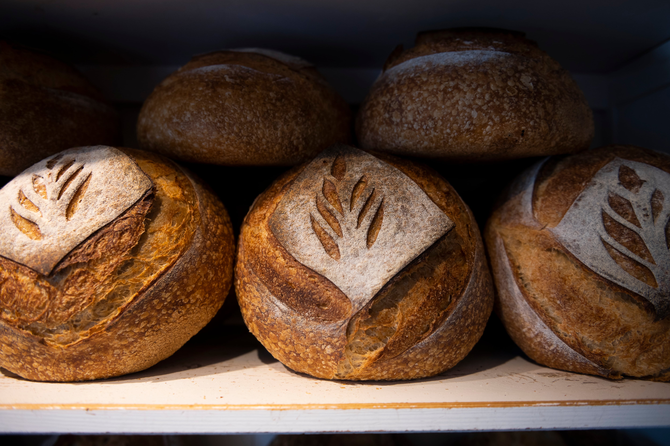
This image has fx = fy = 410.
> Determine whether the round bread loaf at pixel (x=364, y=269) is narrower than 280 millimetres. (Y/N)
Y
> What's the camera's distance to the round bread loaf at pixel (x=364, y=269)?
33.9 centimetres
